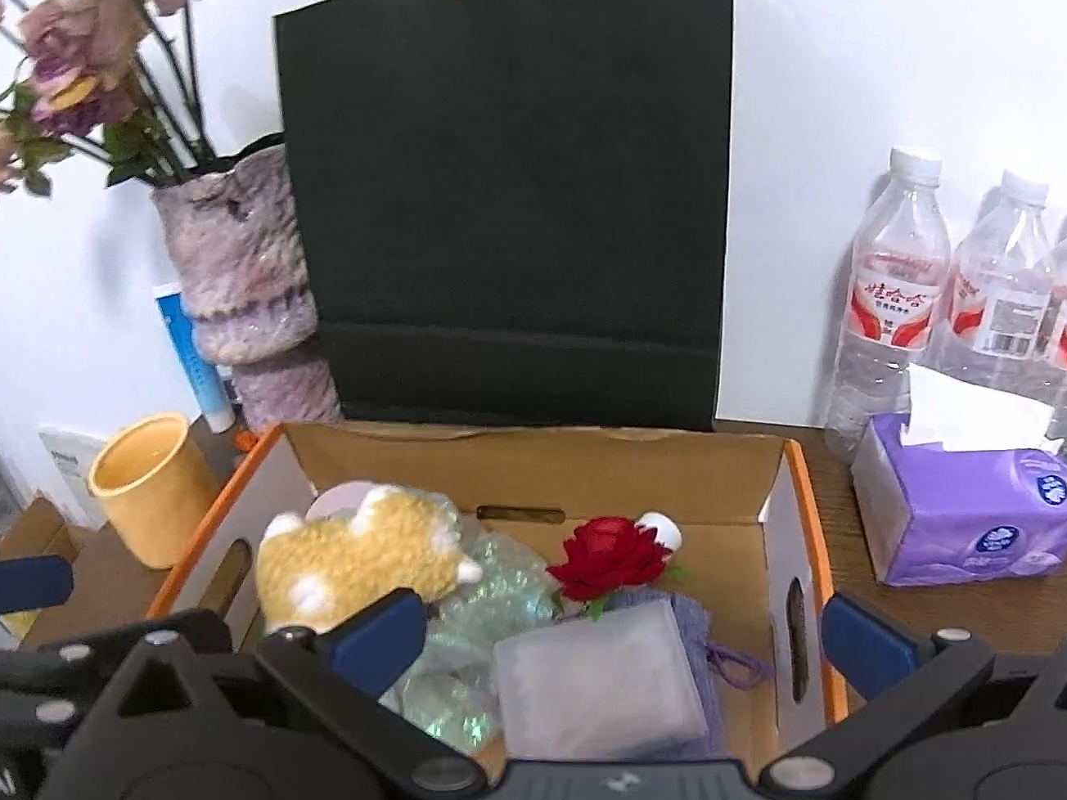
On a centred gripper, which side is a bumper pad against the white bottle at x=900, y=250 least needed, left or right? Left
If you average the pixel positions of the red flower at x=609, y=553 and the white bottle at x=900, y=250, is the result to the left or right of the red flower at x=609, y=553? Right
